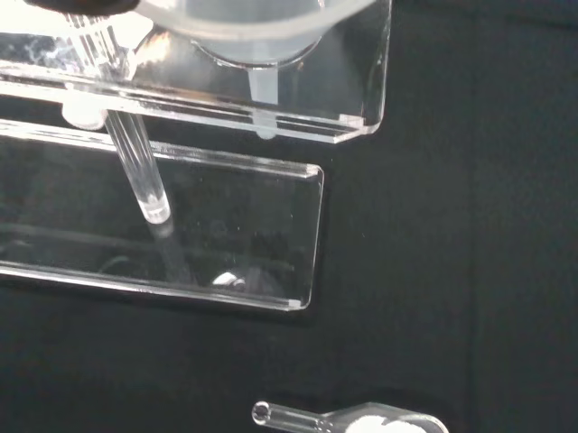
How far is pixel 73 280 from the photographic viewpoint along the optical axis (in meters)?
0.322

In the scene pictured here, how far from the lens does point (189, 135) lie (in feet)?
1.202

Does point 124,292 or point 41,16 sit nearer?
point 41,16

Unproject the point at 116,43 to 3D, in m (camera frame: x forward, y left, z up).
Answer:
(0.168, 0.053, 0.053)

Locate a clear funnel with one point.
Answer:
(254, 27)

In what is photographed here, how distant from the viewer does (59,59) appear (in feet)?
0.541

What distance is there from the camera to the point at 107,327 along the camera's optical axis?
314 mm

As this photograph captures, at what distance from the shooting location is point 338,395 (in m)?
0.310

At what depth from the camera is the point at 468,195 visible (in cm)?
36.7

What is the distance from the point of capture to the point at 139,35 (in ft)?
0.556

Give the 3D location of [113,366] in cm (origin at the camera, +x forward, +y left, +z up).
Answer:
(30.6, 9.8, -8.2)

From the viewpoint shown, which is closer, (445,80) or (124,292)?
(124,292)

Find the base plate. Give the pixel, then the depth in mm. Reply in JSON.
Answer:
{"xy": [272, 234], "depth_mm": 343}

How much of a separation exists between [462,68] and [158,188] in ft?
0.800

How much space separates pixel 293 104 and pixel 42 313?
8.81 inches

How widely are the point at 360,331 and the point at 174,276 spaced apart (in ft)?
0.376

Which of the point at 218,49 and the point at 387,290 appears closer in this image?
the point at 218,49

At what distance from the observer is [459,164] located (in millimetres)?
376

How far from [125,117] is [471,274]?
22.7 centimetres
